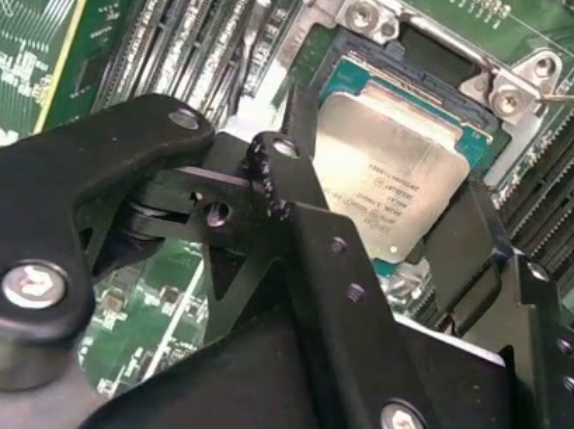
(1) is the spot at (x=226, y=337) nearer to camera compared to the spot at (x=541, y=164)
Solution: yes
(2) Camera-to-spot at (x=313, y=18) range? Answer in centimeters. No need to be exact.
Solution: 15 cm
(3) I need the actual distance from the spot at (x=379, y=234) to the spot at (x=226, y=337), not the on-screen one. Answer in centimeters. No need to be exact.
Solution: 9 cm
(4) Give me the depth of the spot at (x=432, y=0). Answer in centimeters. No need to be exact.
Solution: 14 cm
(5) What's the range from the camera to the spot at (x=462, y=286)? Answer in centimeters. No need to be exact.
Solution: 13 cm
(6) If you measured straight from the spot at (x=541, y=164) to the spot at (x=542, y=58) with a ruler, what would you get? Answer in centimeters. No need to be exact.
Solution: 3 cm
